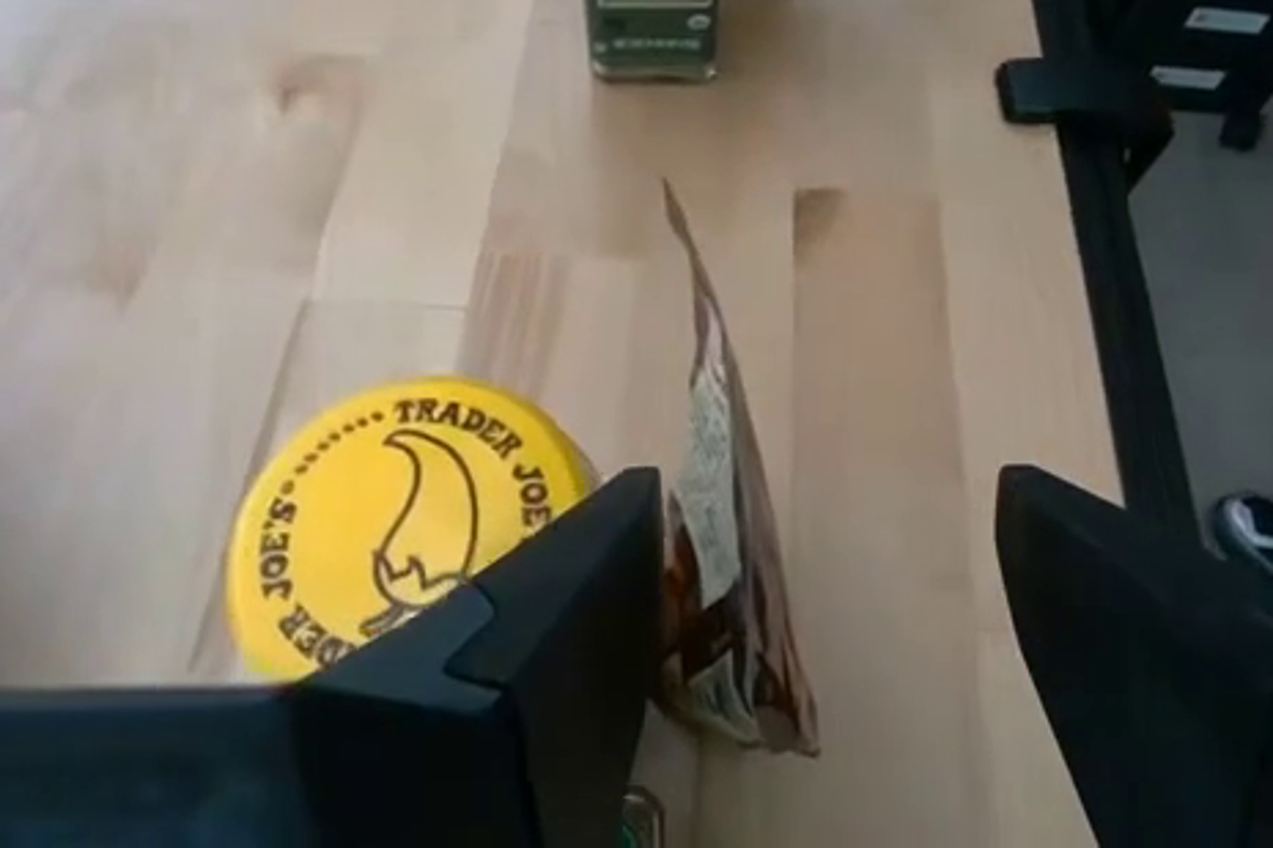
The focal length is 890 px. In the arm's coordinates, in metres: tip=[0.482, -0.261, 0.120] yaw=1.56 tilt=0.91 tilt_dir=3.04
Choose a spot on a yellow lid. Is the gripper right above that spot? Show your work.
Yellow lid: pixel (432, 473)
Spot straight below the gripper: (722, 710)
Offset right in the image: about -0.051 m
Offset up in the image: about 0.009 m
Image right, in the arm's axes = (cos(yaw), sin(yaw)) = (cos(1.56), sin(1.56)) = (0.011, 1.000)
Image up, in the arm's axes = (-sin(yaw), cos(yaw)) = (-1.000, 0.011)
Move = offset right * image right + offset up * image up = -0.051 * (0.011, 1.000) + 0.009 * (-1.000, 0.011) = (-0.010, -0.051) m
Goal = tip + move = (0.482, -0.261) + (-0.010, -0.051) = (0.472, -0.312) m
Length of the move = sqrt((-0.010)^2 + (-0.051)^2) = 0.052 m
Lined up (within 0.02 m)? 0.052 >= 0.02, so no
